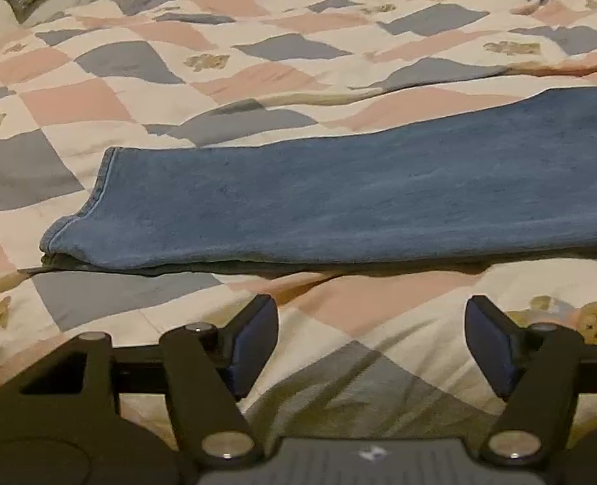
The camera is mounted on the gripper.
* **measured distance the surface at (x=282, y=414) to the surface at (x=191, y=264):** 14.4 centimetres
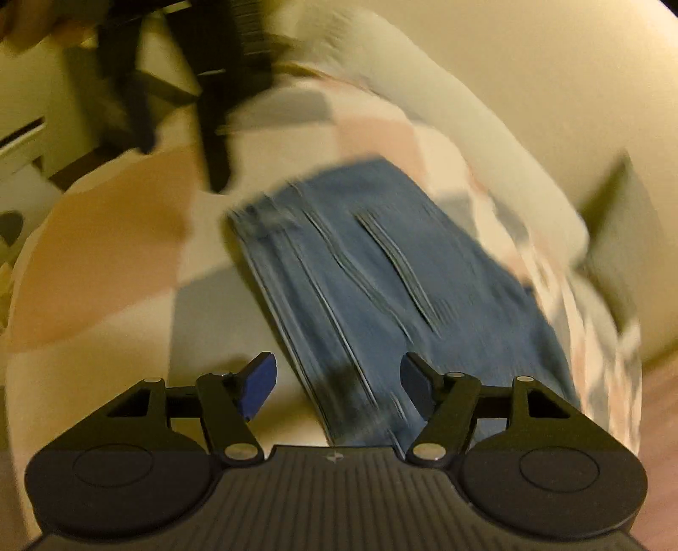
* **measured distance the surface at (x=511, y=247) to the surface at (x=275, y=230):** 42.5 centimetres
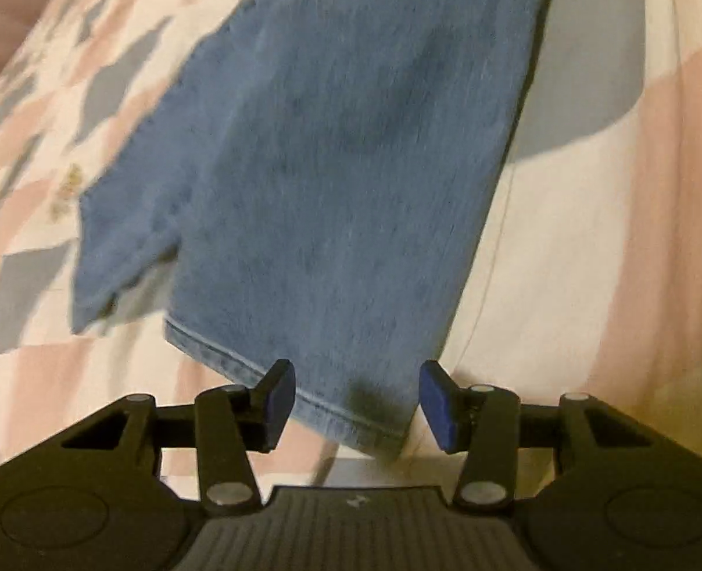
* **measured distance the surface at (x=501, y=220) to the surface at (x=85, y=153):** 42.1 centimetres
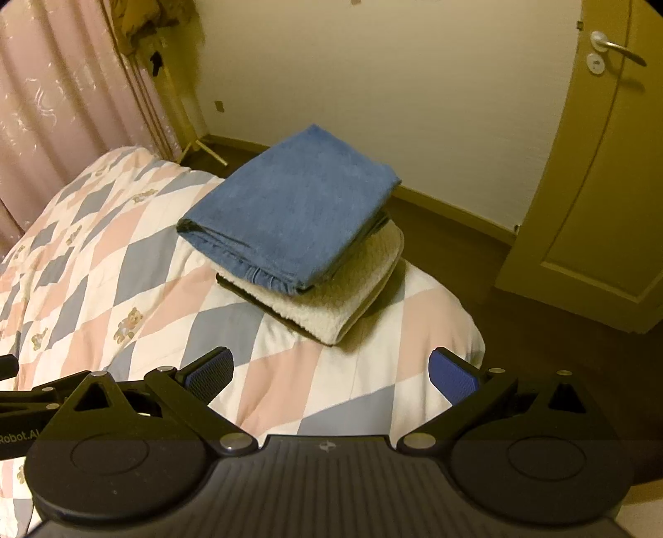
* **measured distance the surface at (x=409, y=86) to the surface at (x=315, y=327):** 111.8 centimetres
